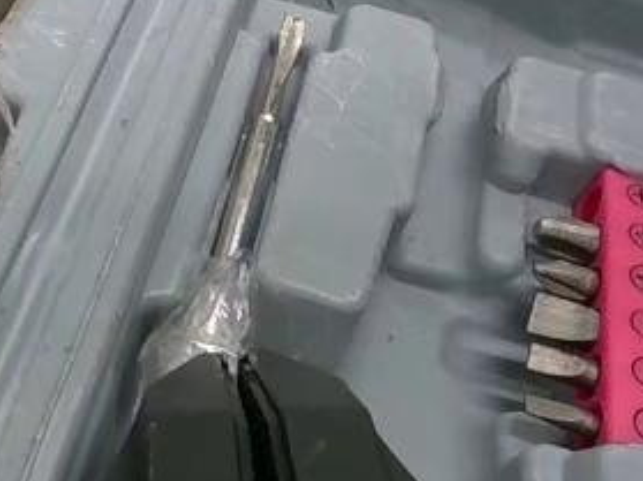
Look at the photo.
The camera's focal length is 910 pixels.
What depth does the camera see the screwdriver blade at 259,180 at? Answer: 132 millimetres
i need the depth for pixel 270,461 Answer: 77 millimetres
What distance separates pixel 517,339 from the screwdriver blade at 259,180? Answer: 44 millimetres
